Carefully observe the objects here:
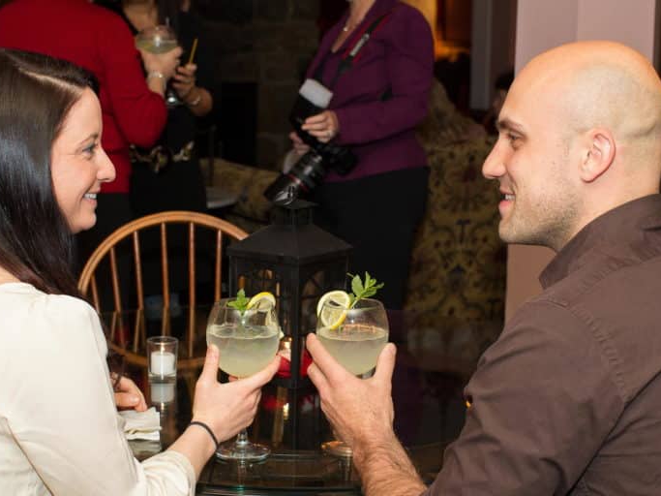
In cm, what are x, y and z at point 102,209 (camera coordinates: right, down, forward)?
(-65, -11, 301)

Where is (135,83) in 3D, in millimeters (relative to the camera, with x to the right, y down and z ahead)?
(-526, -444, 2873)

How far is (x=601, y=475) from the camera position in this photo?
4.03ft

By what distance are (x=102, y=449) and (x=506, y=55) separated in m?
7.01

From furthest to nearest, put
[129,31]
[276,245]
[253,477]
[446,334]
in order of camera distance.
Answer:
[129,31] → [446,334] → [276,245] → [253,477]

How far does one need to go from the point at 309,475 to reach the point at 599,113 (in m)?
0.66

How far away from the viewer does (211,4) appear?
755 centimetres

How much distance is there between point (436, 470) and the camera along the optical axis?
1.62 m

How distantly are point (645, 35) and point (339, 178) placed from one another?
982 mm

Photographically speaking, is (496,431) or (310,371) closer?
(496,431)

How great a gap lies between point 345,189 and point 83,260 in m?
0.84

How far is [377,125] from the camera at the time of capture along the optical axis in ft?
10.4

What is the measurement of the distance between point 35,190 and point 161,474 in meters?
0.41

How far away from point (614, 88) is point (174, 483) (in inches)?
30.5

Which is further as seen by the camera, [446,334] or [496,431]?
[446,334]

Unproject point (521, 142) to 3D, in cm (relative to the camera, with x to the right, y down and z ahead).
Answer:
(26, -14, 145)

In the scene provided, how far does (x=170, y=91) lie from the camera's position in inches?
136

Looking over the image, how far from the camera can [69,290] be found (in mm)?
1446

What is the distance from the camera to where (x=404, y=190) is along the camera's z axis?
10.7 ft

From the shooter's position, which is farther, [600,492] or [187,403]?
[187,403]

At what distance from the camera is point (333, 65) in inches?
130

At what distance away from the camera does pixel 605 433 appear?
1187 millimetres

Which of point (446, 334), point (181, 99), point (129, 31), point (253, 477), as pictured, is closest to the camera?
point (253, 477)
